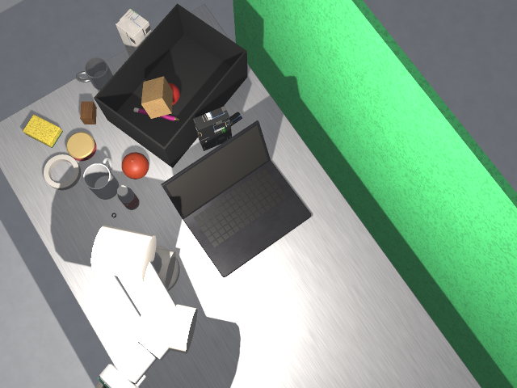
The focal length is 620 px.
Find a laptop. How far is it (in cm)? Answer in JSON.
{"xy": [236, 200], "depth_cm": 183.7}
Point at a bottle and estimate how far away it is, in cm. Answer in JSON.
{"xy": [128, 197], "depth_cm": 173.8}
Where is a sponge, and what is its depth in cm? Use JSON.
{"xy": [43, 131], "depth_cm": 187.3}
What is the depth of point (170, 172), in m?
1.87
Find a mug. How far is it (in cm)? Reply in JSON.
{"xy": [99, 178], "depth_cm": 186.4}
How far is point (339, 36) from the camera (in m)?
1.52
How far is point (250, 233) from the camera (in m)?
1.81
